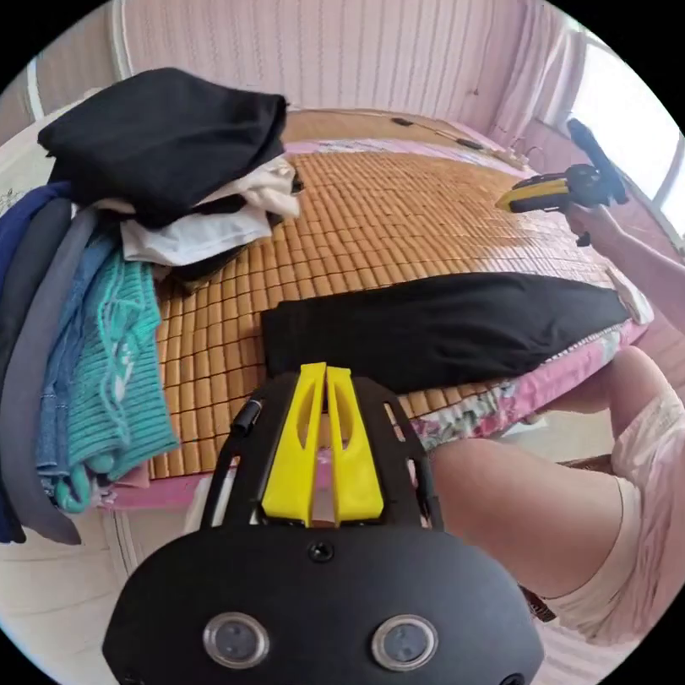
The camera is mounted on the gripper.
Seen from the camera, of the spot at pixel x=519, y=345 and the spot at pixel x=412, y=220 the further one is the spot at pixel x=412, y=220.
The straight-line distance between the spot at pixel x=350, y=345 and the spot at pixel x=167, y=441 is 254 millimetres.
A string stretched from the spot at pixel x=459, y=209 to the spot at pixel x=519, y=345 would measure 426 millimetres.
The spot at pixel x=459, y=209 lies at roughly 557 millimetres from the camera.
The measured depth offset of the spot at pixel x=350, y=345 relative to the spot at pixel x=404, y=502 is 263 millimetres.
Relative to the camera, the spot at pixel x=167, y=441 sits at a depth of 196 millimetres.
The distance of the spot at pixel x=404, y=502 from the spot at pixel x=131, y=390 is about 283 millimetres.
